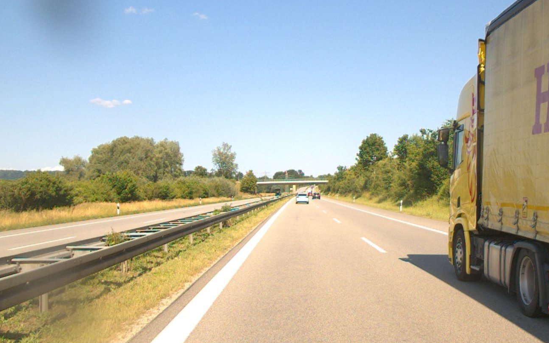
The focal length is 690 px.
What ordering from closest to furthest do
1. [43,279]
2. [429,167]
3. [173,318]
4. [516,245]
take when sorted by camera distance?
1. [43,279]
2. [173,318]
3. [516,245]
4. [429,167]

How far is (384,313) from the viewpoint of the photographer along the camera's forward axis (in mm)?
8628

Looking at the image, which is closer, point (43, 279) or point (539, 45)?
point (43, 279)

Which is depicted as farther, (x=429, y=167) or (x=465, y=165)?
(x=429, y=167)

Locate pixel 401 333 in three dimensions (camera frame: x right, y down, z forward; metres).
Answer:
(1.40, 1.71, 7.50)

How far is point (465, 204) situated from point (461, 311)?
3721 mm

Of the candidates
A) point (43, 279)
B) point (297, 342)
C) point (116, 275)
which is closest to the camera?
point (297, 342)

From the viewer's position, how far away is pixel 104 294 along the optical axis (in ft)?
32.4

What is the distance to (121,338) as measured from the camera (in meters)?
7.18

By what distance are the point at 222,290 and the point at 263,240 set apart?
10932 millimetres

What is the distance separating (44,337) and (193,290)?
368cm

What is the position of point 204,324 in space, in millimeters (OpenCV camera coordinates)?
(-804, 1677, 7926)

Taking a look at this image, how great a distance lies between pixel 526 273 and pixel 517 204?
0.89m

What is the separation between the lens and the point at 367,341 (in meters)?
7.08

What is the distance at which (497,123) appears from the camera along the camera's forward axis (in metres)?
10.1

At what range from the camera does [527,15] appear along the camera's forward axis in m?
8.91

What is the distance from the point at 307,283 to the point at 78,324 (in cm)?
471

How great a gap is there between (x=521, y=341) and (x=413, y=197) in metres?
66.8

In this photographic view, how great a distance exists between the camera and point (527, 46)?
8.80 m

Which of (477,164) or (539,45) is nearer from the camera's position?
(539,45)

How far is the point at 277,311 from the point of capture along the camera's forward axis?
8820 millimetres

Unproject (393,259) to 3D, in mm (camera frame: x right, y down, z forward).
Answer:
(2740, 1934, 15616)

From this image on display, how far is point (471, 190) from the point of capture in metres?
11.6
